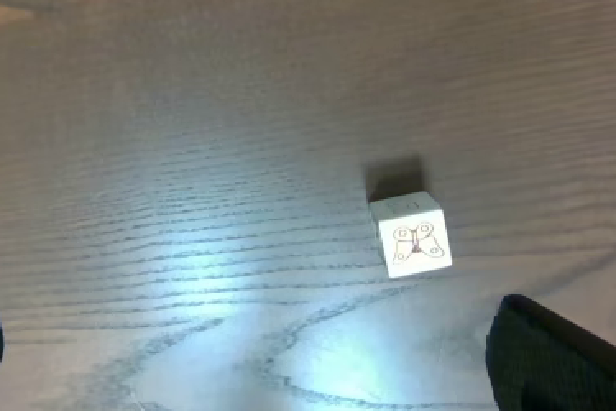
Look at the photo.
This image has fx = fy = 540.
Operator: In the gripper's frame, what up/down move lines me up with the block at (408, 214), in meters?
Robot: down by 0.07
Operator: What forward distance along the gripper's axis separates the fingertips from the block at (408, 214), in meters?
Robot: 0.13
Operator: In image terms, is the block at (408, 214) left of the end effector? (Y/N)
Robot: N
